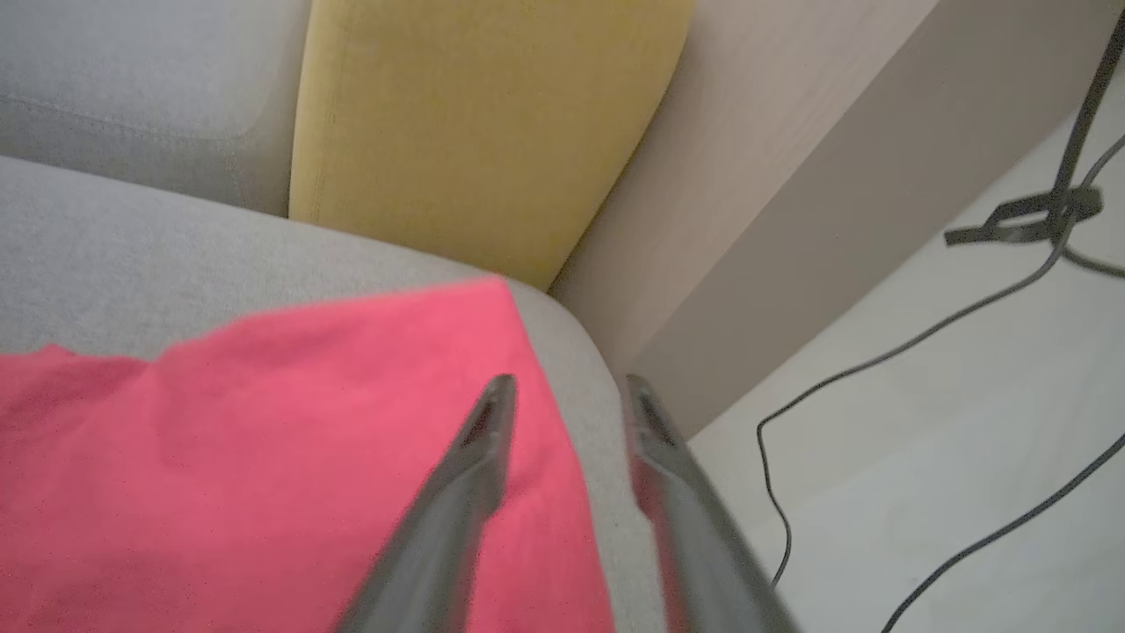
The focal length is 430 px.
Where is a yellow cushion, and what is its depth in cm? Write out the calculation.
Position in the image: (478, 102)
Edges: (298, 113), (635, 145)
Span in pixels = √((635 − 298)² + (145 − 113)²) = 339 px
True span ≈ 30.3 cm
Depth = focal length × true span ÷ span in pixels = 430 × 30.3 ÷ 339 = 38.4 cm
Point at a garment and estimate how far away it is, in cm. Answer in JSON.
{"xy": [216, 467], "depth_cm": 18.1}
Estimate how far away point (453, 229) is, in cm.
45.3
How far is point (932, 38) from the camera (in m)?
0.275
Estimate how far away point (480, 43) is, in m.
0.333
